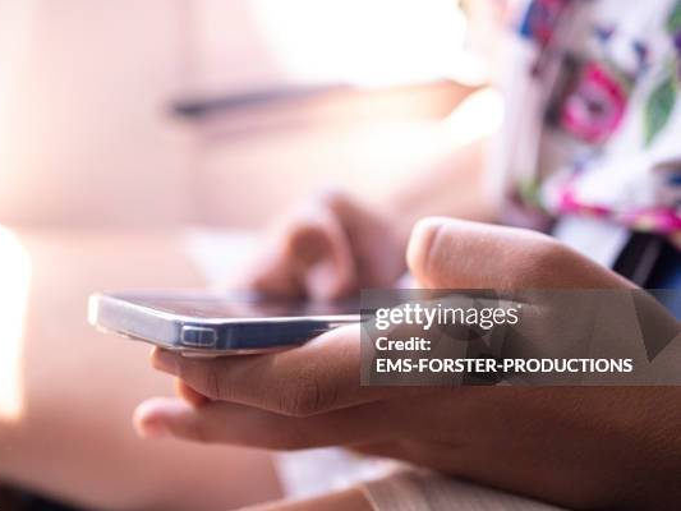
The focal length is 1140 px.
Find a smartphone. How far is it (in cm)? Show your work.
Position in the image: (216, 321)
Opposite edges: (91, 316), (359, 321)
Size in pixels = sqrt((359 - 91)^2 + (321 - 316)^2) = 268 px
Actual size ≈ 8.5 cm
Distance from the camera = focal length * actual size / size in pixels = 1140 * 8.5 / 268 = 36.2 cm
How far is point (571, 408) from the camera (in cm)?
35.2
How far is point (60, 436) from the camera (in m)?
0.456
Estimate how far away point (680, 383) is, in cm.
35.0
